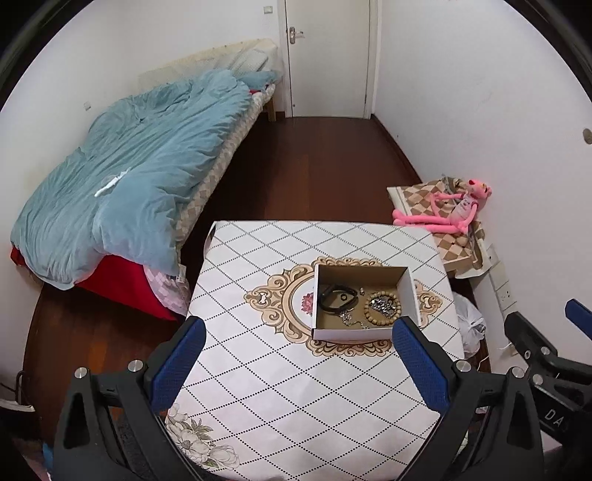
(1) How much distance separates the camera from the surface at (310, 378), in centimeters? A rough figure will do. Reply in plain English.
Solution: In this image, the depth of the surface at (310, 378) is roughly 34 centimetres.
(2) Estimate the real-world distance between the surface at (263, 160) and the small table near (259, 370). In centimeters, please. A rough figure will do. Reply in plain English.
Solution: Going straight from the surface at (263, 160) to the small table near (259, 370) covers 154 centimetres.
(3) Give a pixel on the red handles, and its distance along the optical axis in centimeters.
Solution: I'd need a view that shows the red handles, and this one doesn't.
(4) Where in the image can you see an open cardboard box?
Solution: (410, 292)
